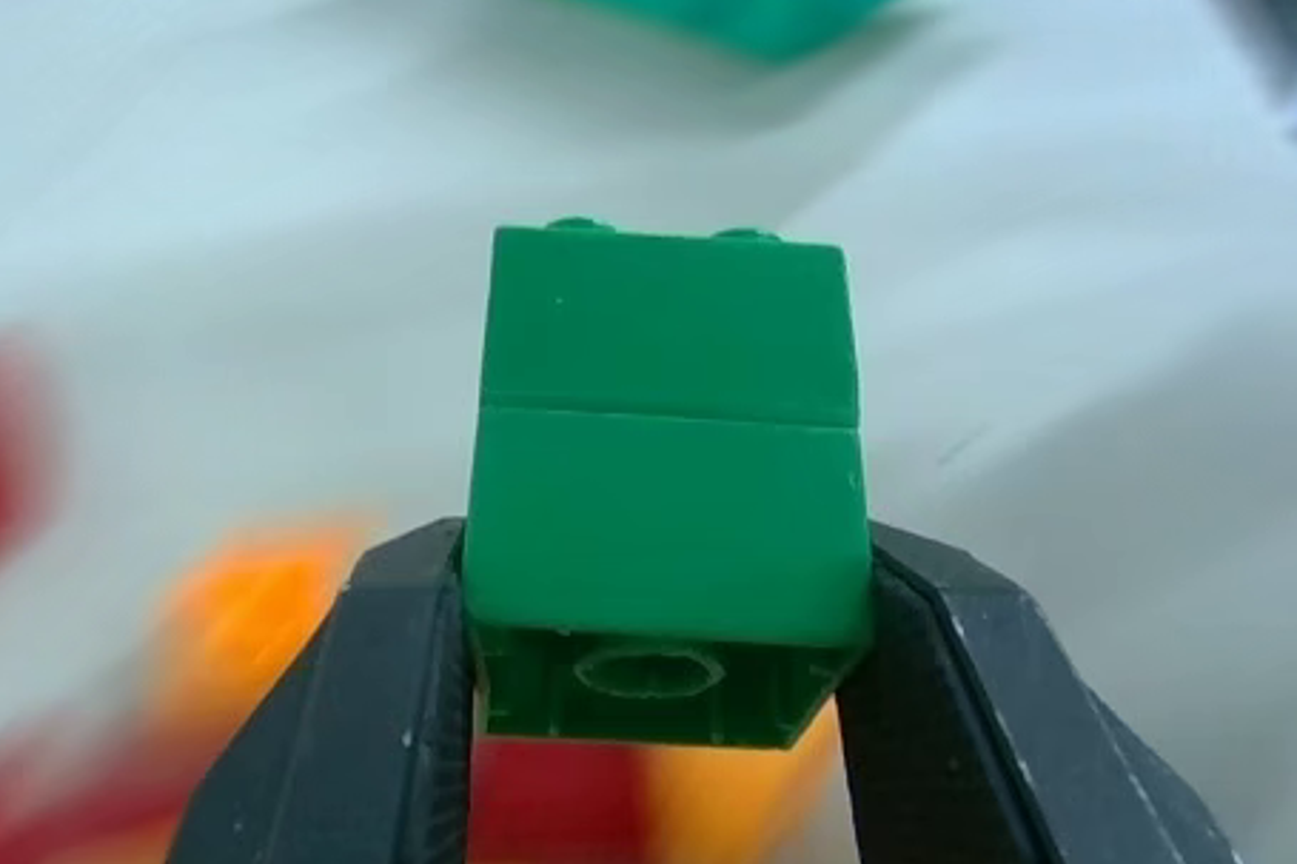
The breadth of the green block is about 0.033 meters.
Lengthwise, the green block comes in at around 0.048 meters.
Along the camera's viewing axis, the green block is 0.094 meters out.
